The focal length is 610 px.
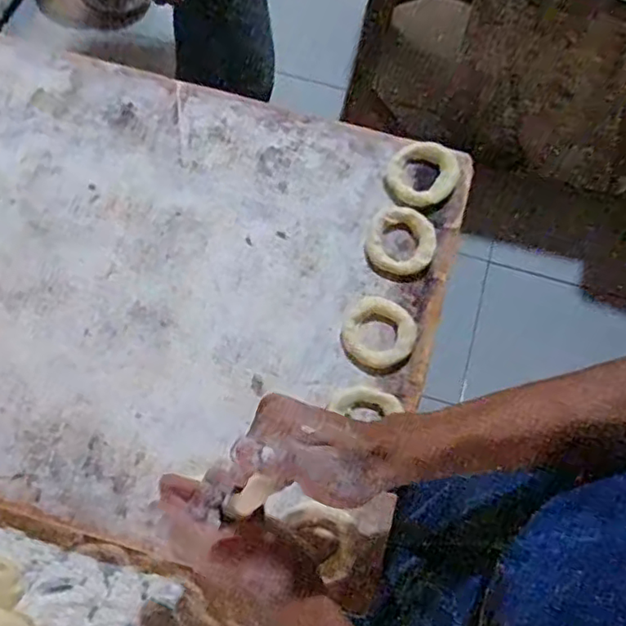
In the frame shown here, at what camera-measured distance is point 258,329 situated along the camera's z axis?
0.527 m

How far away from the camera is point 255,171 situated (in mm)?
577

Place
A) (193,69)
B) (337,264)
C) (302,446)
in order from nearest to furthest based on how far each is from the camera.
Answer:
1. (302,446)
2. (337,264)
3. (193,69)

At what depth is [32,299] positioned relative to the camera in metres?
0.516

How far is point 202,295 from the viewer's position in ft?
1.748

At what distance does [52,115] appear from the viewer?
23.07 inches

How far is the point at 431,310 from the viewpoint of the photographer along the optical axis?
549mm

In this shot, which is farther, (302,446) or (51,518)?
(51,518)

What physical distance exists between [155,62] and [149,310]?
150.7 cm

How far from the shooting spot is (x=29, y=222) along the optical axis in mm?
540

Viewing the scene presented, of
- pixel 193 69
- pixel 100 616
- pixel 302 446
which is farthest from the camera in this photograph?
pixel 193 69

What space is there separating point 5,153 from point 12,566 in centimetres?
37.5

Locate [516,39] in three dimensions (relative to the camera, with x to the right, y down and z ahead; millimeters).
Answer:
(395, -533, 1341)

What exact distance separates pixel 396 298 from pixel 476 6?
0.969 m

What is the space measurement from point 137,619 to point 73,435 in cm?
15.8

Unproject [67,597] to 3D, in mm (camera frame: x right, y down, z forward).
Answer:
(-199, 230, 451)

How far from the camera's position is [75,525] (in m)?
0.455

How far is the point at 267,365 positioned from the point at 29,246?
237 mm

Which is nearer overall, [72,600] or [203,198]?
[72,600]

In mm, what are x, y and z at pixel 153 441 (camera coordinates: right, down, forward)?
(-133, 107, 483)

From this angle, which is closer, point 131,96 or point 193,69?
point 131,96

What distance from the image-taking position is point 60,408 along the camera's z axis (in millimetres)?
487

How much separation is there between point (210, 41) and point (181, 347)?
0.866 meters
